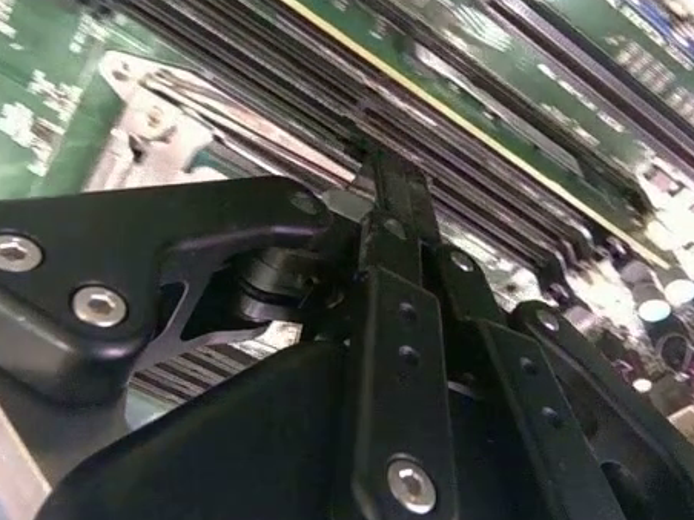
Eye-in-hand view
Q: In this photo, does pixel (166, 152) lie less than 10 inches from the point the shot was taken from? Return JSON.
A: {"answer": true}
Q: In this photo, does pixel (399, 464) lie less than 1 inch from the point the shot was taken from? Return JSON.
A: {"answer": false}
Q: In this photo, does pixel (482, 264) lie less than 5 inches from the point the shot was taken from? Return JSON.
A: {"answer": false}
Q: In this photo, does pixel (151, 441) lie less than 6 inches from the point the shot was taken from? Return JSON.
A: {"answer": true}
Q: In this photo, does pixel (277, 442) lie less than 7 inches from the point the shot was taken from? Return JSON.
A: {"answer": true}
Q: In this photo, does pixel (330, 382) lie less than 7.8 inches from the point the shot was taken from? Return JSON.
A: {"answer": true}
